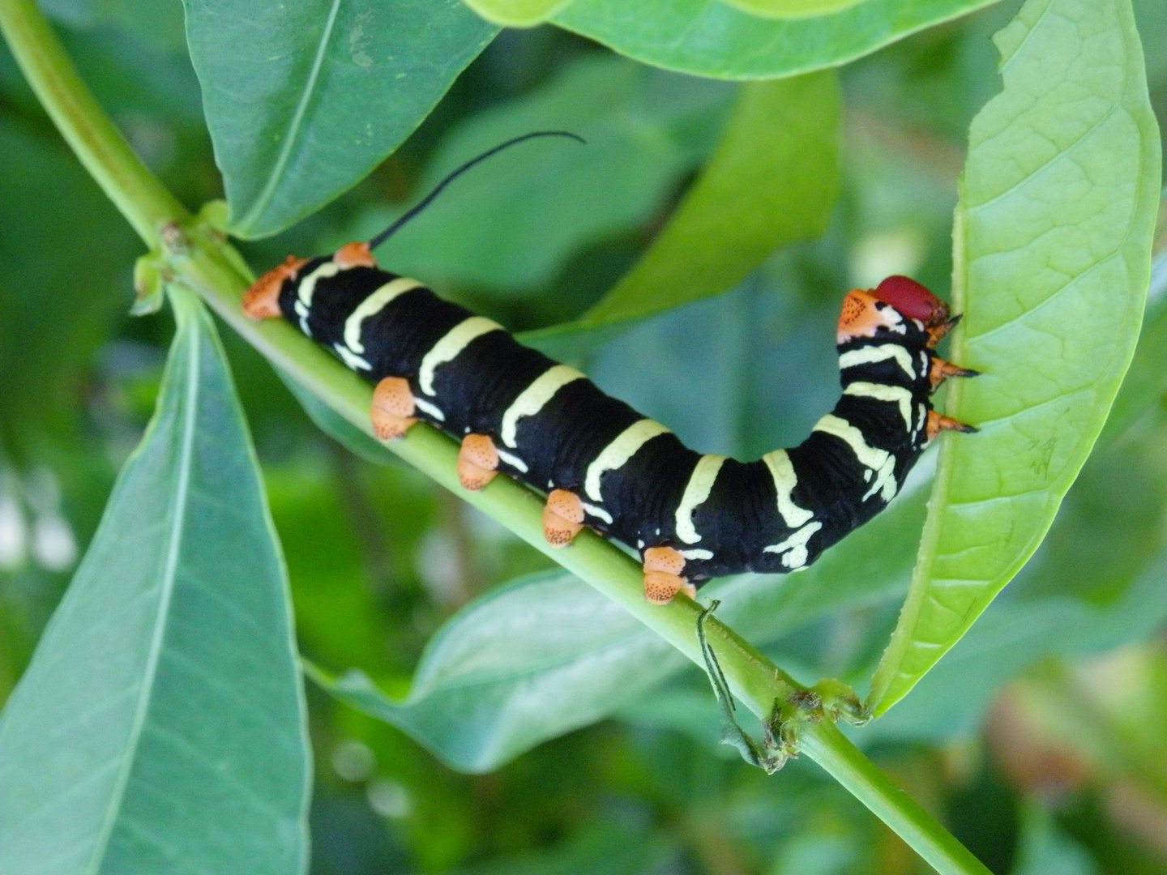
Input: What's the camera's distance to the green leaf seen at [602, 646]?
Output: 0.21 meters
